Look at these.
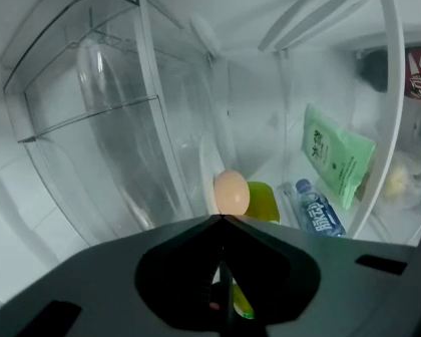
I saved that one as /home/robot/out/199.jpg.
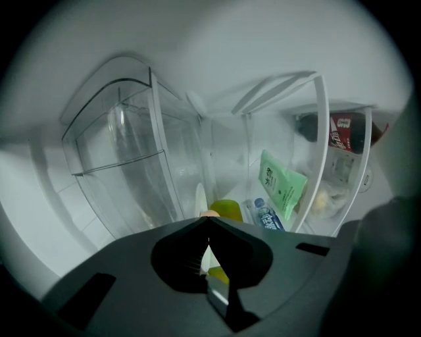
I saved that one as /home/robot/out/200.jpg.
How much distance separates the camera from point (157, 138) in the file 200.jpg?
0.074 m
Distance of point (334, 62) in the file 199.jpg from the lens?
0.229 m
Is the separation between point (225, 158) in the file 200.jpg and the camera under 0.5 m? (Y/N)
Y
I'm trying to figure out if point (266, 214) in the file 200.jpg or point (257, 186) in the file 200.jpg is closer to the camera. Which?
Point (266, 214) in the file 200.jpg
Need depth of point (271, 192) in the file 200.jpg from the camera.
0.212 m
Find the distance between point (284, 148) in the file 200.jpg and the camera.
0.331 m
